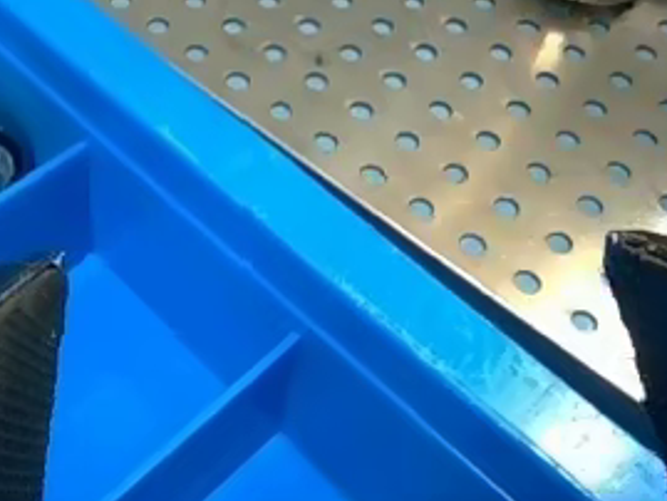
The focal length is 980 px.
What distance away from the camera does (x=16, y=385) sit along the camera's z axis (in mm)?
86

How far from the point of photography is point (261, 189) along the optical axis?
16.6cm

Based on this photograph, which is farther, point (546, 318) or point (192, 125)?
point (546, 318)

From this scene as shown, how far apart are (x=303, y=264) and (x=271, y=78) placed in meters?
0.164

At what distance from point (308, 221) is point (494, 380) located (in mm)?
39

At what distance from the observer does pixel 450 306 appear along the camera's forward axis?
6.23 inches

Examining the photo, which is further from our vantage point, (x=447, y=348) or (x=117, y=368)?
(x=117, y=368)

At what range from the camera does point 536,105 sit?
32.1cm

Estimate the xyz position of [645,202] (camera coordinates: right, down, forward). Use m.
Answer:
(0.093, -0.015, 0.302)

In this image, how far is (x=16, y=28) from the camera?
183 mm

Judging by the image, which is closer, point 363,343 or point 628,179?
point 363,343

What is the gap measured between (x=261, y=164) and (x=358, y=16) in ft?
0.583

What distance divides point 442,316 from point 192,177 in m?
0.049

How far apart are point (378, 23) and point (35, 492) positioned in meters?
0.266

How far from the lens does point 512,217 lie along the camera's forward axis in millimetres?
292

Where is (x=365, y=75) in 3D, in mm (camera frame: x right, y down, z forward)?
(10, -57, 319)

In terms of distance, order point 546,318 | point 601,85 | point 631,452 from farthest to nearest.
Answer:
point 601,85 → point 546,318 → point 631,452

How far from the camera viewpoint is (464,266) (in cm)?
27.6

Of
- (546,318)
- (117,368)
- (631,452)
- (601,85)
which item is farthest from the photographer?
(601,85)

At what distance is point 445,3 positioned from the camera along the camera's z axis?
34.1cm

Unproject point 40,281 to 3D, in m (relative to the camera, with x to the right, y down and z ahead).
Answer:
(-0.029, 0.003, 0.095)

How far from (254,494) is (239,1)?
0.186 metres

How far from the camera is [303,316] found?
17.1cm
